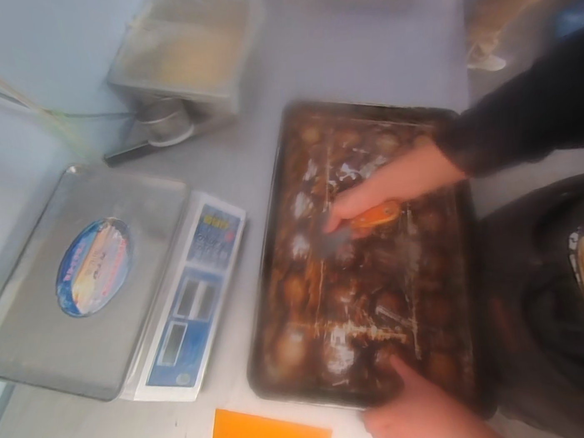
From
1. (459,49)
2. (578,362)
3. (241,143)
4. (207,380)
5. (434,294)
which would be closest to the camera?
(578,362)

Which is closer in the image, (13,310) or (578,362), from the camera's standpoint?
(578,362)

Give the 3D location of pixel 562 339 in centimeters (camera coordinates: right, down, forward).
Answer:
(30.5, 13.6, 31.5)

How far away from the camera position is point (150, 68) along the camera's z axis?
57.9 centimetres

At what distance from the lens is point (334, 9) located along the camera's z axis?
1.082 meters

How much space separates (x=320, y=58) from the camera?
4.173 feet

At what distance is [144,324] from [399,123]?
0.665 m

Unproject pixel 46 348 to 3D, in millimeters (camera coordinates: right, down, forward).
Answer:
(-343, 181, 391)

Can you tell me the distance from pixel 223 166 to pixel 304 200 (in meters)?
0.241

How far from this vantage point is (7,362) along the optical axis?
380mm

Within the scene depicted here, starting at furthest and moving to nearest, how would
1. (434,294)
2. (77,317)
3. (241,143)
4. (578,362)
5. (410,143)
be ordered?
(241,143) → (410,143) → (434,294) → (77,317) → (578,362)

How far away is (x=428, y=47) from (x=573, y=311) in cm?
139.1

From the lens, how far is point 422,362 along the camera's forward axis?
50.0cm

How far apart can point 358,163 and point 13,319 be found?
66.7 cm

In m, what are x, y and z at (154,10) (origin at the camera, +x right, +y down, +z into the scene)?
(-0.320, -0.487, 0.651)

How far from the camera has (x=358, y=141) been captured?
2.169 ft

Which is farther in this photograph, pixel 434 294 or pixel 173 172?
pixel 173 172

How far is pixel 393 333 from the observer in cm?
51.3

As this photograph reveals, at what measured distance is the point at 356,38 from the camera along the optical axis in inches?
48.94

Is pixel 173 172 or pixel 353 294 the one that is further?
pixel 173 172

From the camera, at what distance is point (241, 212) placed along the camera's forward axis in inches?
21.55

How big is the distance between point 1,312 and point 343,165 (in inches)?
25.78

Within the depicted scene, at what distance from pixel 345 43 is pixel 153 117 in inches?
39.40
